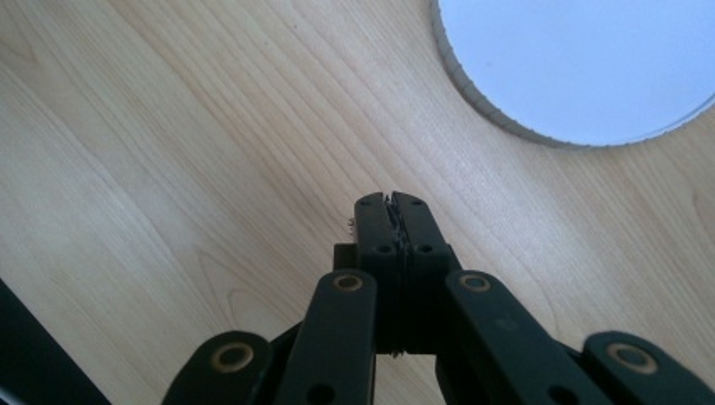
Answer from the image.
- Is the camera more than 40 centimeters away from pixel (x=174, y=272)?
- no
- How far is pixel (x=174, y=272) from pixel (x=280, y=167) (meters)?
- about 0.085 meters
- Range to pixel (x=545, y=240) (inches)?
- about 8.0 inches
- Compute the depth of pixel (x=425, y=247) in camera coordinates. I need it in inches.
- about 3.3 inches
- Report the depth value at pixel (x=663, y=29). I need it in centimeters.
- about 18.8 centimeters
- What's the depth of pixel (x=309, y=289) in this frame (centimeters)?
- about 20.7 centimeters
